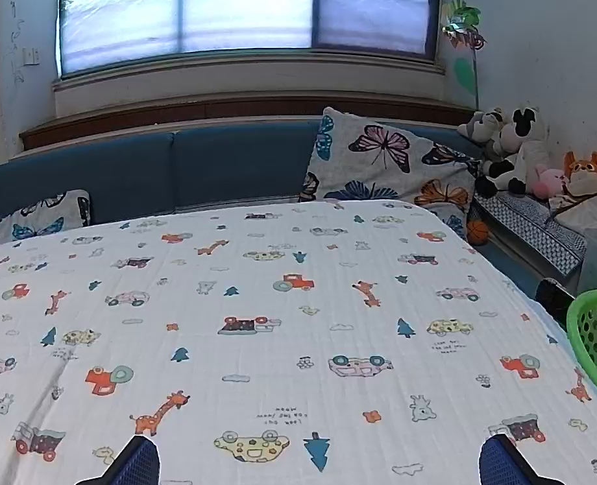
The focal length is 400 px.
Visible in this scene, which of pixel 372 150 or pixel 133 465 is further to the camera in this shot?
pixel 372 150

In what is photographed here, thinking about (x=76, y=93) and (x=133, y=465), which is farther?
(x=76, y=93)

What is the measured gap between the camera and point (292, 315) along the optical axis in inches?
15.18

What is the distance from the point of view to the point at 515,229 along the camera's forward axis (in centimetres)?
117.9

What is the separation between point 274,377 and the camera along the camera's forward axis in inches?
12.00

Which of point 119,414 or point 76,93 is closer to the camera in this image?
point 119,414

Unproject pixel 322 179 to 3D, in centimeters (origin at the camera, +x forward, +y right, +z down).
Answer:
(129.7, 7.5, -20.8)

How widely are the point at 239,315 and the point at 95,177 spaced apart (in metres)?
1.14

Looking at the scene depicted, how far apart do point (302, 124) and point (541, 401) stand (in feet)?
3.95

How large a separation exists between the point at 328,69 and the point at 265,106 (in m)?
0.58

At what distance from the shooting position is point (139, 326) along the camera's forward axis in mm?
367

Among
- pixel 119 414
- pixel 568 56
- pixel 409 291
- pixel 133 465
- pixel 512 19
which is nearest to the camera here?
pixel 133 465

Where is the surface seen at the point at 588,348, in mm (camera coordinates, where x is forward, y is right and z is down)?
(443, 410, 128)

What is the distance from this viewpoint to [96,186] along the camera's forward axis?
127.6 cm

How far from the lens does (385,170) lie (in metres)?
1.28

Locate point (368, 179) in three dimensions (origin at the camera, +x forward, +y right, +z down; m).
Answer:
(1.270, 0.223, -0.206)

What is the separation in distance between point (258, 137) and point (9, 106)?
43.19 inches

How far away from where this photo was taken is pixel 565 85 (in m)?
1.13

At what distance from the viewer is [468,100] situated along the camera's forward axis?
67.82 inches

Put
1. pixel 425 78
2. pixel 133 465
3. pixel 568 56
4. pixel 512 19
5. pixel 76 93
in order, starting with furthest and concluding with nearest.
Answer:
pixel 425 78 → pixel 76 93 → pixel 512 19 → pixel 568 56 → pixel 133 465

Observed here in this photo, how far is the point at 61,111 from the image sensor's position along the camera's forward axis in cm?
176.3

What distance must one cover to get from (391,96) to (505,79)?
551mm

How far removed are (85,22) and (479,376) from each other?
2.32 m
